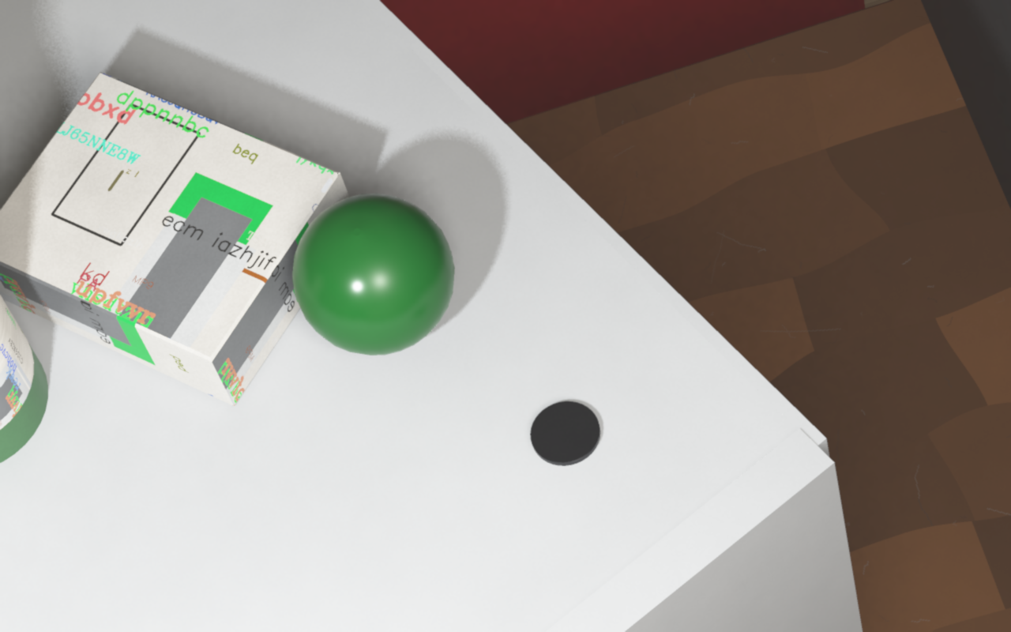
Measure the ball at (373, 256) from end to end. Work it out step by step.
Actual span ≈ 4.6 cm
Edges: (373, 193), (373, 355)
Span in pixels = 355 - 193 = 162 px
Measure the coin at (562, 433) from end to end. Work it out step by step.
Actual span ≈ 2.0 cm
Edges: (530, 433), (599, 433)
Span in pixels = 599 - 530 = 69 px
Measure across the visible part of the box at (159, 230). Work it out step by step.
Actual span ≈ 9.0 cm
Edges: (29, 170), (294, 292)
Span in pixels = √((294 - 29)² + (292 - 170)²) = 292 px
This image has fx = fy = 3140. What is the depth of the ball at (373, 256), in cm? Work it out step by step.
Depth = focal length · actual span / span in pixels = 3140 · 4.6 / 162 = 89.2 cm
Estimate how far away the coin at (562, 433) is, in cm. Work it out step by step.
Depth = focal length · actual span / span in pixels = 3140 · 2.0 / 69 = 91.0 cm
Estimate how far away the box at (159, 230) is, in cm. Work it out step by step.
Depth = focal length · actual span / span in pixels = 3140 · 9.0 / 292 = 96.8 cm
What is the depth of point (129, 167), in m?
0.93
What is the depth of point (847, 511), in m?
1.22
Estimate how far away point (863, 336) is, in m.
1.26
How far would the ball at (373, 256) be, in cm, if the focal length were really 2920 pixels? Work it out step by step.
Depth = focal length · actual span / span in pixels = 2920 · 4.6 / 162 = 82.9 cm
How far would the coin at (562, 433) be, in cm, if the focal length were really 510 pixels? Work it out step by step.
Depth = focal length · actual span / span in pixels = 510 · 2.0 / 69 = 14.8 cm
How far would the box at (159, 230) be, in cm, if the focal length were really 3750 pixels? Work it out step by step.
Depth = focal length · actual span / span in pixels = 3750 · 9.0 / 292 = 115.6 cm
